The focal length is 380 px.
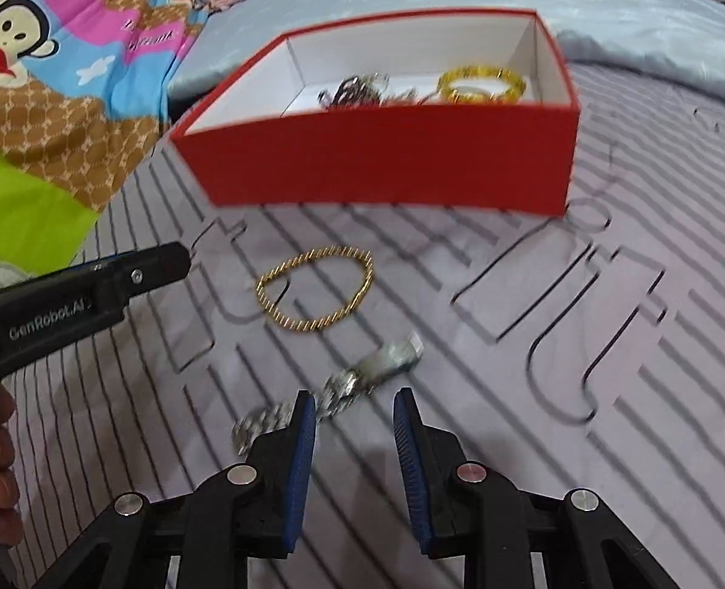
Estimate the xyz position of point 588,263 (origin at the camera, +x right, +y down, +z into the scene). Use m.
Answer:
(0.109, -0.016, 0.159)

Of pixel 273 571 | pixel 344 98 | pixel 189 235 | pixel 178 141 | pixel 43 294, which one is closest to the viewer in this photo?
pixel 43 294

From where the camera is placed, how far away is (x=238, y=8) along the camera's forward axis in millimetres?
601

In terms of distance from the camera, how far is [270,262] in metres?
0.208

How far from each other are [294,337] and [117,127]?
44.9 centimetres

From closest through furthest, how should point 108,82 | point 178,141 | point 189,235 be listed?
point 178,141, point 189,235, point 108,82

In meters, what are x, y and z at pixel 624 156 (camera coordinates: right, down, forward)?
(0.170, -0.091, 0.191)

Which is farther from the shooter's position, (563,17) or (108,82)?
(108,82)

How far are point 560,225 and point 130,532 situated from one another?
0.683 ft

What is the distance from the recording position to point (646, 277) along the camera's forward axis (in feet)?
0.480

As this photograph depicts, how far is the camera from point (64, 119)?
0.332m

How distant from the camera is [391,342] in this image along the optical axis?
165 millimetres

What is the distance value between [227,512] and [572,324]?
148mm

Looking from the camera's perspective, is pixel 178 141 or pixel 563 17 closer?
pixel 178 141

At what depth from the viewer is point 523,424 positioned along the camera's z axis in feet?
0.431

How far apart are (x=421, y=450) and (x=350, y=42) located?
1.095ft

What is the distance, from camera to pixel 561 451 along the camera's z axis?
12.1 centimetres

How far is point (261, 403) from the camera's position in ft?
0.535

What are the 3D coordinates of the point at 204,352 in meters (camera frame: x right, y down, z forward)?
(-0.083, 0.030, 0.186)

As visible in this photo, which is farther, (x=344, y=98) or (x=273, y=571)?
(x=344, y=98)

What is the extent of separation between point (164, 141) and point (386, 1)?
0.324 m

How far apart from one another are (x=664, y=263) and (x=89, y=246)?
425 mm

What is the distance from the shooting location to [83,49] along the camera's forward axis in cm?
37.9
